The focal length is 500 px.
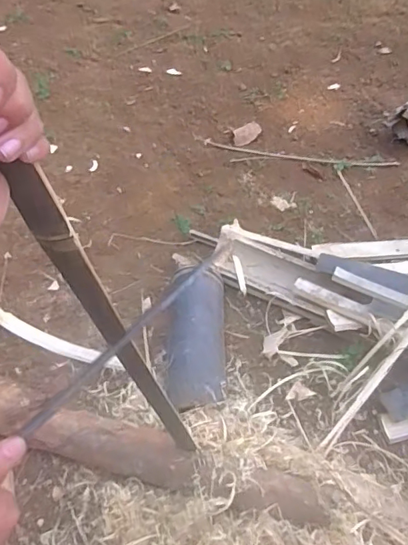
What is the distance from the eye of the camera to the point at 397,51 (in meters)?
1.429

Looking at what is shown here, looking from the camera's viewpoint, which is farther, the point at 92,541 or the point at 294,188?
the point at 294,188

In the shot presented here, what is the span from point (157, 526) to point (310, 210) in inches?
25.68

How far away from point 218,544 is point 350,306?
1.308ft

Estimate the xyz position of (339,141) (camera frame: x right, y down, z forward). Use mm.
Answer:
(332, -320, 1180)

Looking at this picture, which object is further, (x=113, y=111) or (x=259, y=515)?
(x=113, y=111)

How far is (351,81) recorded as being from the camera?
131.5 cm

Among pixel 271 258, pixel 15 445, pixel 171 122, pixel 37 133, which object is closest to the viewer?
pixel 37 133

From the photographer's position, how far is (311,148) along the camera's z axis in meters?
1.175

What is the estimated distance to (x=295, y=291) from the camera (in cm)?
86.2

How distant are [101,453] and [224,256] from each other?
402mm

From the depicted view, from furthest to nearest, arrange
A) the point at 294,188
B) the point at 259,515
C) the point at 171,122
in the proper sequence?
the point at 171,122 > the point at 294,188 > the point at 259,515

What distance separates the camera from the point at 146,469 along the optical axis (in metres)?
0.662

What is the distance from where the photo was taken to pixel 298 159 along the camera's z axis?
3.761 ft

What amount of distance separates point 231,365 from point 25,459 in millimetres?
319

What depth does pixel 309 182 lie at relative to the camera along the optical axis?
3.597ft

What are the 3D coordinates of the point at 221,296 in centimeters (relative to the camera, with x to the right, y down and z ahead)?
(3.0, 3.8, 84.5)

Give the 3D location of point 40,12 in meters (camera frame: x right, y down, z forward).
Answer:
(-0.505, -0.806, 1.507)

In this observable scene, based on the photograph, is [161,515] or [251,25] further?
[251,25]

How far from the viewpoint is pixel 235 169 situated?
111.2 centimetres

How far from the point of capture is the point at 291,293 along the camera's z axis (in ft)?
2.838

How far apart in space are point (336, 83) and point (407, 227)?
534 mm

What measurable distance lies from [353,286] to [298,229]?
0.222 m
